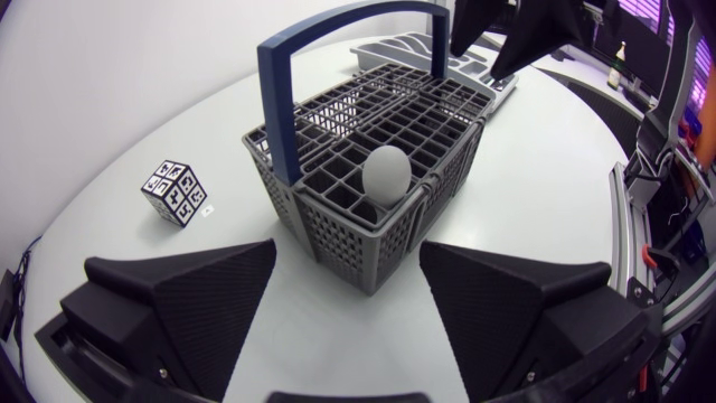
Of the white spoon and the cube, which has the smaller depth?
The white spoon is closest.
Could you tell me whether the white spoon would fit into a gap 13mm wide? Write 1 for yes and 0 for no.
0
